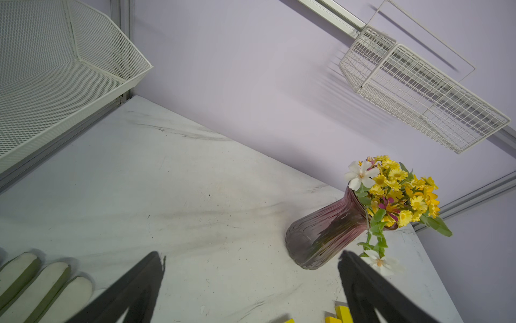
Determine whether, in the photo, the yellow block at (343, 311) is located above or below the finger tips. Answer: The yellow block at (343, 311) appears below the finger tips in the photo.
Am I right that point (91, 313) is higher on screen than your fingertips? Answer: No.
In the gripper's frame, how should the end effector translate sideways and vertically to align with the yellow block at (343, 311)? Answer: It's 19 cm to the right and 36 cm down in the gripper's frame.
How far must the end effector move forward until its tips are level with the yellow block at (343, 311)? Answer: It's 15 cm.
